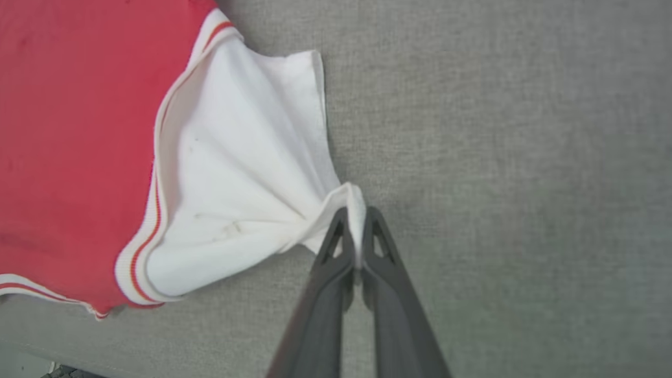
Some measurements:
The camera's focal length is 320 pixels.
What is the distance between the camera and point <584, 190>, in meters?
0.115 m
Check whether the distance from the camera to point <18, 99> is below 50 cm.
yes
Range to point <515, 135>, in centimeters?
12.4 cm
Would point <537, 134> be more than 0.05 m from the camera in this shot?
yes
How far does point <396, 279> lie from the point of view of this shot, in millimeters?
74 mm
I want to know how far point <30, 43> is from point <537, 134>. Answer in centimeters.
32.8 cm
